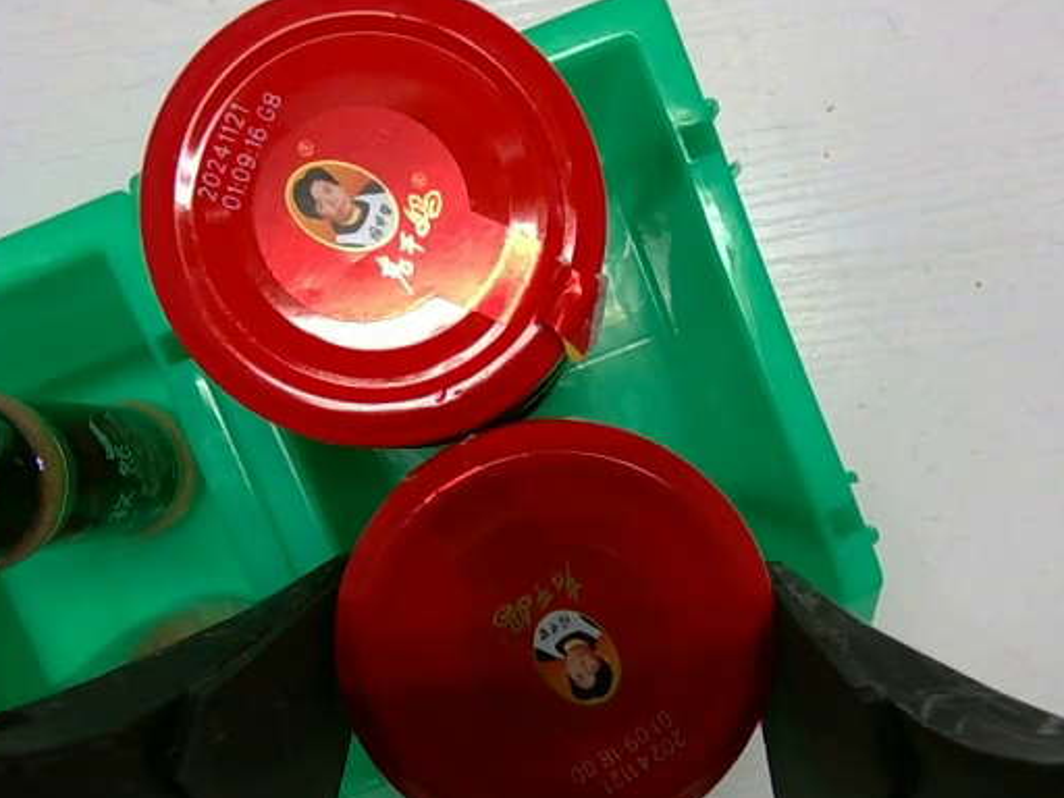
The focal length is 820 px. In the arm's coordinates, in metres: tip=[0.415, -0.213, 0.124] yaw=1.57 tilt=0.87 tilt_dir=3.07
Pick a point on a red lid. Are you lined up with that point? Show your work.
Red lid: at (564, 697)
Going straight down, the gripper lands at: (559, 577)
Gap right in the picture ≈ -0.001 m
Gap up in the picture ≈ -0.014 m
Picture right, in the arm's axes = (cos(yaw), sin(yaw)) = (cos(1.57), sin(1.57)) = (0.001, 1.000)
Picture up, in the arm's axes = (-sin(yaw), cos(yaw)) = (-1.000, 0.001)
Move = gap right × picture right + gap up × picture up = -0.001 × (0.001, 1.000) + (-0.014) × (-1.000, 0.001) = (0.014, -0.001) m
Goal = tip + move = (0.415, -0.213) + (0.014, -0.001) = (0.429, -0.214) m
Distance to move = √(0.014² + (-0.001)²) = 0.014 m
Lined up (within 0.02 m)? 0.014 < 0.02, so yes
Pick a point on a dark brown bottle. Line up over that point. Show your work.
Dark brown bottle: at (55, 476)
Going straight down, the gripper lands at: (559, 577)
Gap right in the picture ≈ -0.108 m
Gap up in the picture ≈ 0.018 m
Picture right, in the arm's axes = (cos(yaw), sin(yaw)) = (cos(1.57), sin(1.57)) = (0.001, 1.000)
Picture up, in the arm's axes = (-sin(yaw), cos(yaw)) = (-1.000, 0.001)
Move = gap right × picture right + gap up × picture up = -0.108 × (0.001, 1.000) + 0.018 × (-1.000, 0.001) = (-0.018, -0.108) m
Goal = tip + move = (0.415, -0.213) + (-0.018, -0.108) = (0.397, -0.321) m
Distance to move = √((-0.018)² + (-0.108)²) = 0.109 m
Lined up before moving (within 0.02 m)? 0.109 ≥ 0.02, so no
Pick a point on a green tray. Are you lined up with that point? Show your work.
Green tray: at (717, 375)
Going straight down, the gripper lands at: (559, 577)
Gap right in the picture ≈ 0.044 m
Gap up in the picture ≈ 0.044 m
Picture right, in the arm's axes = (cos(yaw), sin(yaw)) = (cos(1.57), sin(1.57)) = (0.001, 1.000)
Picture up, in the arm's axes = (-sin(yaw), cos(yaw)) = (-1.000, 0.001)
Move = gap right × picture right + gap up × picture up = 0.044 × (0.001, 1.000) + 0.044 × (-1.000, 0.001) = (-0.044, 0.044) m
Goal = tip + move = (0.415, -0.213) + (-0.044, 0.044) = (0.371, -0.169) m
Distance to move = √((-0.044)² + 0.044²) = 0.062 m
Lined up (within 0.02 m)? 0.062 ≥ 0.02, so no
